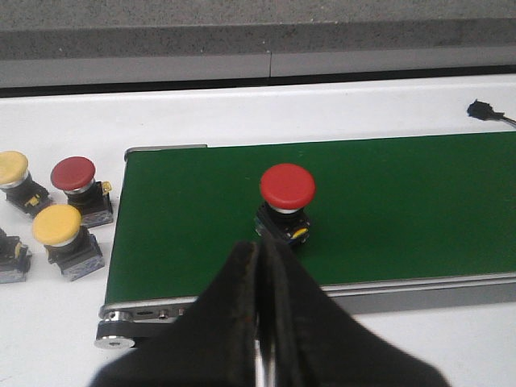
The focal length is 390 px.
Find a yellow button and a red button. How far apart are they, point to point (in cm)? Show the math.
Yellow button: at (56, 225), depth: about 32.2 cm
Red button: at (287, 185), depth: about 27.9 cm
Offset across the image: about 18.7 cm
Depth offset = 32.2 - 27.9 = 4.3 cm
Straight-line distance = sqrt(offset across the image^2 + depth offset^2) = sqrt(18.7^2 + 4.3^2) = 19.2 cm
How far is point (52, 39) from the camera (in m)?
0.460
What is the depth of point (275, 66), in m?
0.530
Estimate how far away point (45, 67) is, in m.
0.495
